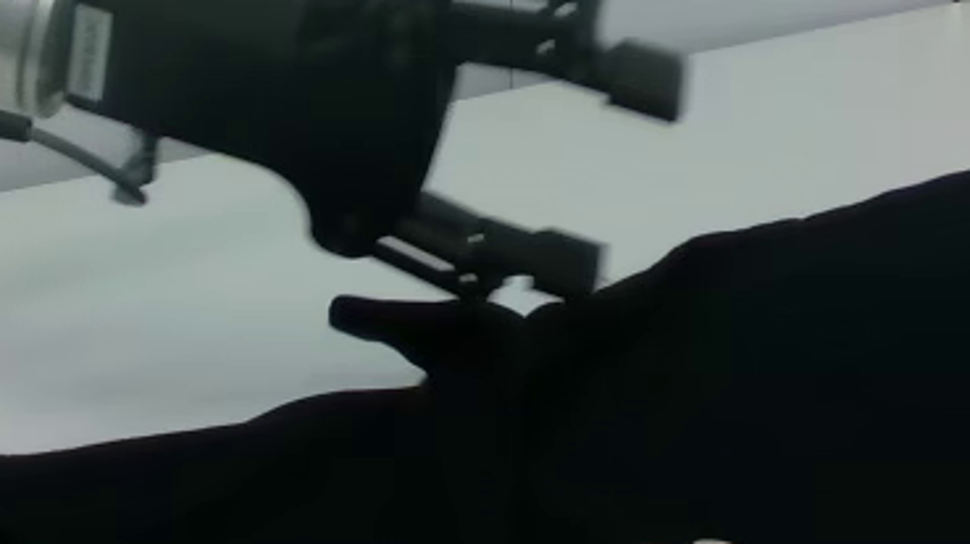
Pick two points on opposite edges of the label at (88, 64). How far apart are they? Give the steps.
Physical size ~ 2.7 cm
Endpoints: (85, 98), (94, 9)
Apparent size = sqrt((94 - 85)**2 + (98 - 9)**2) = 89 px
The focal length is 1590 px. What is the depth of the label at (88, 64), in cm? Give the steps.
Depth = focal length * physical size / apparent size = 1590 * 2.7 / 89 = 48.2 cm
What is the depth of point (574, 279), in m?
0.499
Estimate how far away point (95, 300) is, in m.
0.681
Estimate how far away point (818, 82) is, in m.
1.005
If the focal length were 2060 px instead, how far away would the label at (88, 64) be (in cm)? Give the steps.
Depth = focal length * physical size / apparent size = 2060 * 2.7 / 89 = 62.5 cm
